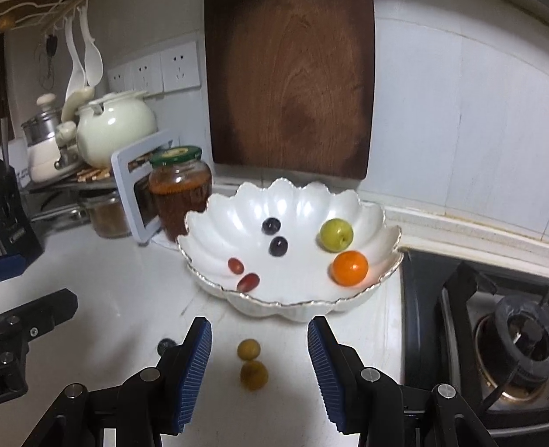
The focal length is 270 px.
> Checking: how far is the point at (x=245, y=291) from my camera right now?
Estimated at 310 mm.
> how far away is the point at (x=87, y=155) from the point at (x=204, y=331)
I'd say 440 mm.
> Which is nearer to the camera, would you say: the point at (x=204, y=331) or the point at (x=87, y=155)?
I'd say the point at (x=204, y=331).
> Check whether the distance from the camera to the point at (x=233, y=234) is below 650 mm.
Yes.
